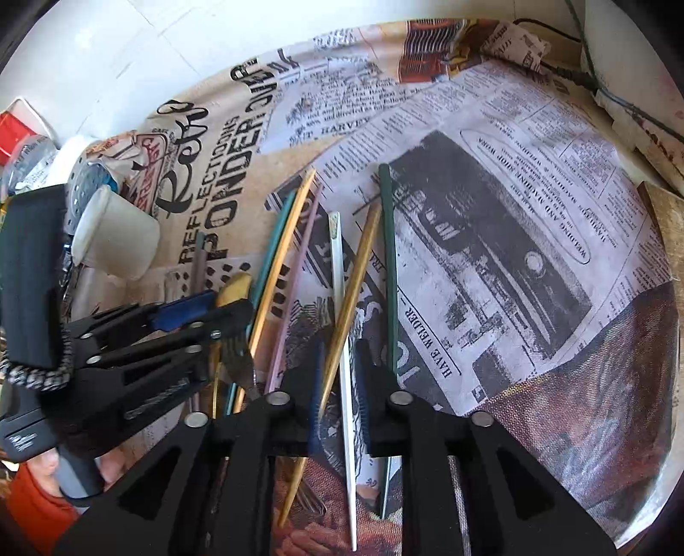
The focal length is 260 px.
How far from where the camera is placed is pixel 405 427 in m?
0.07

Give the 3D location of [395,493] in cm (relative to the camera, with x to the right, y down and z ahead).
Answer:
(3.6, 12.3, 11.5)

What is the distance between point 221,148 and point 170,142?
178 mm

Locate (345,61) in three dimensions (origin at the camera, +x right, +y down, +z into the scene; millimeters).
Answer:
(13, -274, 242)

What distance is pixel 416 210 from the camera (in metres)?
0.16

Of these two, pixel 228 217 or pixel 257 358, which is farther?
pixel 228 217

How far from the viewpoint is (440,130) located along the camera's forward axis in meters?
0.17

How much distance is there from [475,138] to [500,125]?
3.3 centimetres

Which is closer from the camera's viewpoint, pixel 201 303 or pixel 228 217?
pixel 201 303

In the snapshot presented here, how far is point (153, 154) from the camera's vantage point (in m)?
0.35

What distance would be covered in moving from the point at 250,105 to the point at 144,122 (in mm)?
202

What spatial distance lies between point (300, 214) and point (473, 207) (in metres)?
0.12

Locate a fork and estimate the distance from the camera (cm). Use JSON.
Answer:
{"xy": [237, 364], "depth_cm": 14.4}

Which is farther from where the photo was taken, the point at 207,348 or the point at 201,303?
the point at 201,303

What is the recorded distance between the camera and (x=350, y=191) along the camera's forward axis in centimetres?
18.2

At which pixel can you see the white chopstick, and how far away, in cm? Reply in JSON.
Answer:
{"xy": [340, 291], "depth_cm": 16.2}

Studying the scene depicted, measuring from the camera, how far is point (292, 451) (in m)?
0.07

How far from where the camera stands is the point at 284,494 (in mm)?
133

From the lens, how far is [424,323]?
142 mm
